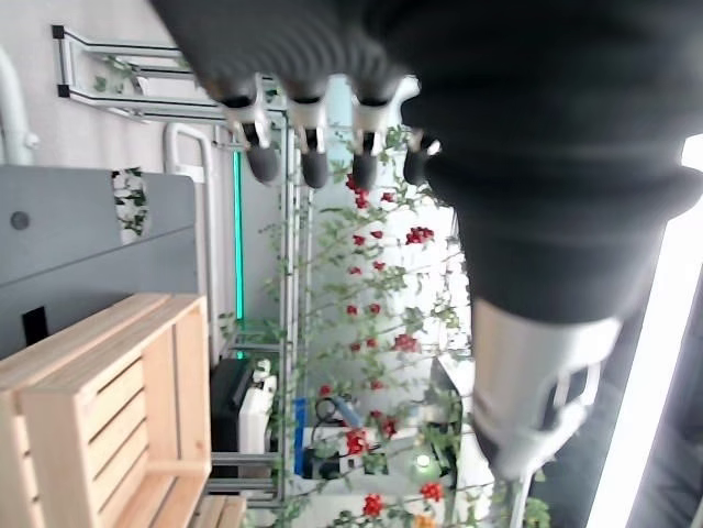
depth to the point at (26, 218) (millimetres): 344
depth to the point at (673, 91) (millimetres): 47
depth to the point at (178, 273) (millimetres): 699
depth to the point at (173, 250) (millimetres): 671
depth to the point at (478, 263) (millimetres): 73
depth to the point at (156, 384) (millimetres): 505
